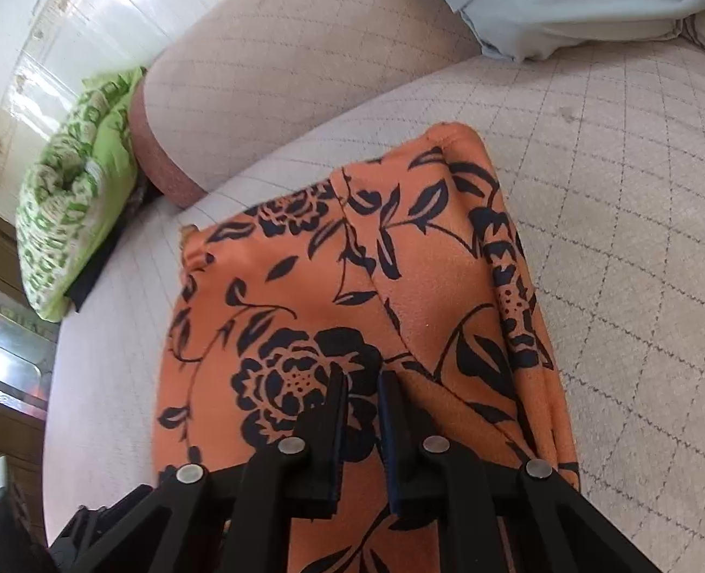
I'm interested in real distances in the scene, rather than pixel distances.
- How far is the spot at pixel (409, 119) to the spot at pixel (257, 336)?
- 22.1 cm.
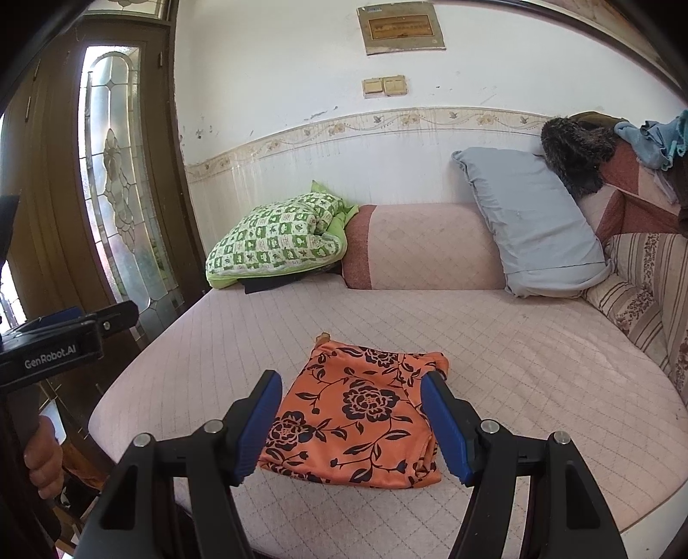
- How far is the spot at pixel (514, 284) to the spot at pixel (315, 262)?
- 54.1 cm.
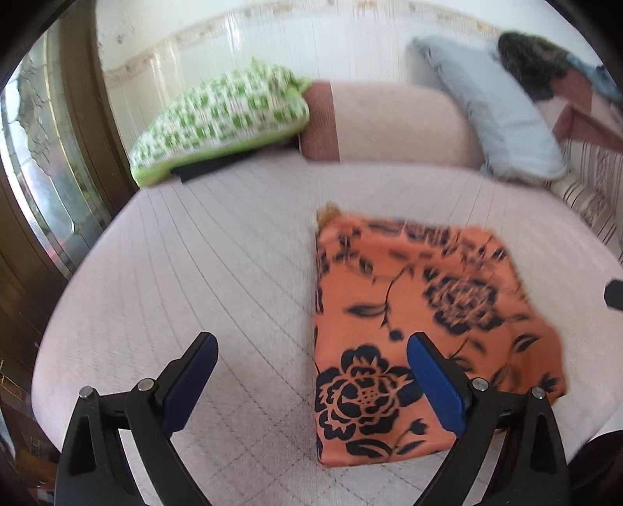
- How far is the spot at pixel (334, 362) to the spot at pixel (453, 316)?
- 10.6 cm.
